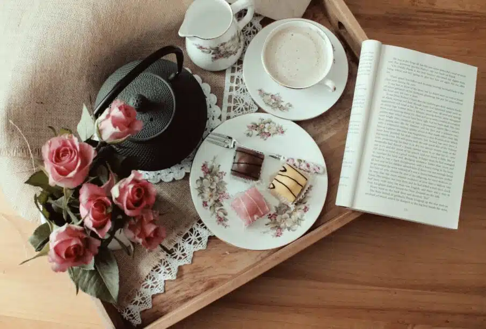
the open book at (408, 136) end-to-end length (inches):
8.8
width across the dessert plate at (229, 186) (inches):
7.3
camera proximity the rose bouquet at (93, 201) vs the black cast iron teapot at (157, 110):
rose bouquet
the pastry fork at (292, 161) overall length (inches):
6.5
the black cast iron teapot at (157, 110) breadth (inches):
5.6
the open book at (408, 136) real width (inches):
6.2
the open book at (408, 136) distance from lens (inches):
31.9
